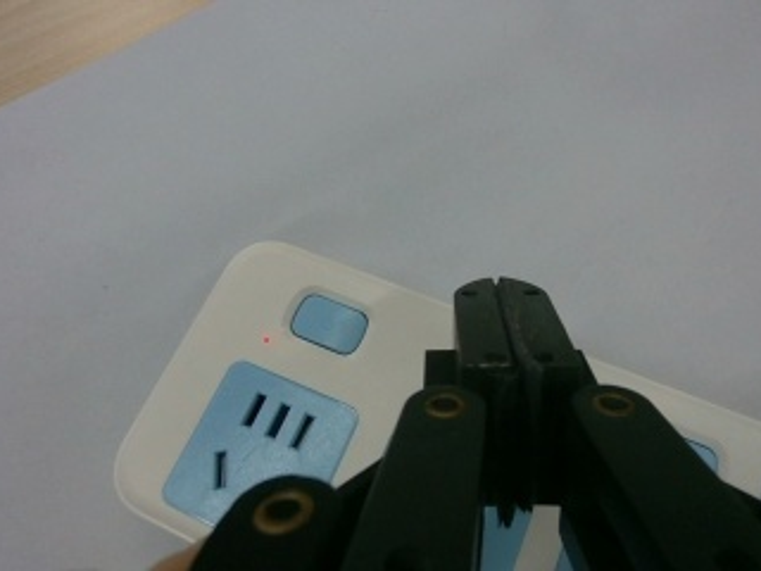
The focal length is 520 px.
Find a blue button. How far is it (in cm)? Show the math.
Location: (329, 324)
Endpoints: (295, 308), (363, 337)
Size in the image = √((363 − 295)² + (337 − 308)²) = 74 px
True size ≈ 1.9 cm
Depth = focal length × true size ÷ size in the image = 520 × 1.9 ÷ 74 = 13.4 cm
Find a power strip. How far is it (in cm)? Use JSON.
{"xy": [236, 393], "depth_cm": 12.0}
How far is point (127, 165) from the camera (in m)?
0.181
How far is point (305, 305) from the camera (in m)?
0.128
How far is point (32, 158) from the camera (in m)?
0.184
